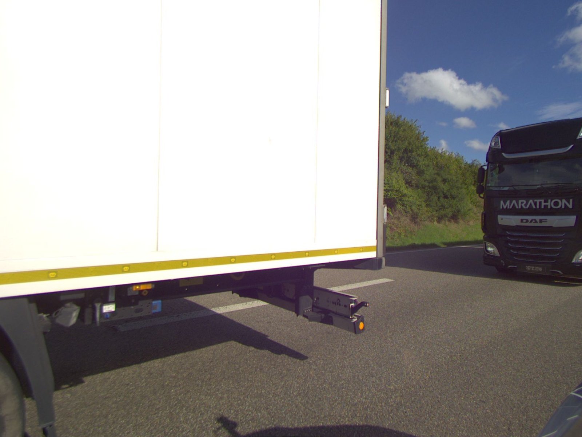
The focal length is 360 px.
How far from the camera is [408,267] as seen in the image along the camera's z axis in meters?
10.3

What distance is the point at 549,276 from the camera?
893 cm

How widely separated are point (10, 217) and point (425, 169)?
3367 cm

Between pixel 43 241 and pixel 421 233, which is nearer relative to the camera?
pixel 43 241

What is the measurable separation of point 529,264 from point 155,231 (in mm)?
9243

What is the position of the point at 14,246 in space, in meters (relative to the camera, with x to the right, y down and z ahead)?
(-1.22, 0.12, 1.60)

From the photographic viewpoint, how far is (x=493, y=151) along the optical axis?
9.20m

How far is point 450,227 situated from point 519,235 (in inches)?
875

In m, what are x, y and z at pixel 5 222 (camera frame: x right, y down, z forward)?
(-1.24, 0.02, 1.57)

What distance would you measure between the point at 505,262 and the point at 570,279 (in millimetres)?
1545

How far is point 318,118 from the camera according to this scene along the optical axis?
9.10 feet

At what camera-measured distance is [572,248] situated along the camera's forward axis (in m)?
7.88

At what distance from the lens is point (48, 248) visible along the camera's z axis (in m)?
1.67

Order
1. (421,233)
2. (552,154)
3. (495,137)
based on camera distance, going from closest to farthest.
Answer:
(552,154), (495,137), (421,233)

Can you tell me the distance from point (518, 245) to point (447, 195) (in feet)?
79.4

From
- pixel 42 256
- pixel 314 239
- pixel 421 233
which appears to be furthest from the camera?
pixel 421 233

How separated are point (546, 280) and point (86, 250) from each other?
9.81 metres

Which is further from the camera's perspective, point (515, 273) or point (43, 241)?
point (515, 273)

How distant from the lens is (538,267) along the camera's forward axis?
8.38 meters

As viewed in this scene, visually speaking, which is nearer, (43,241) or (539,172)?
(43,241)

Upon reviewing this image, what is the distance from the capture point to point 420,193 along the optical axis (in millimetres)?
30642

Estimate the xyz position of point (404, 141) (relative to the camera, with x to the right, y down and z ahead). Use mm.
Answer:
(9961, -6479, 31648)

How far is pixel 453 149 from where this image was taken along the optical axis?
4467 centimetres
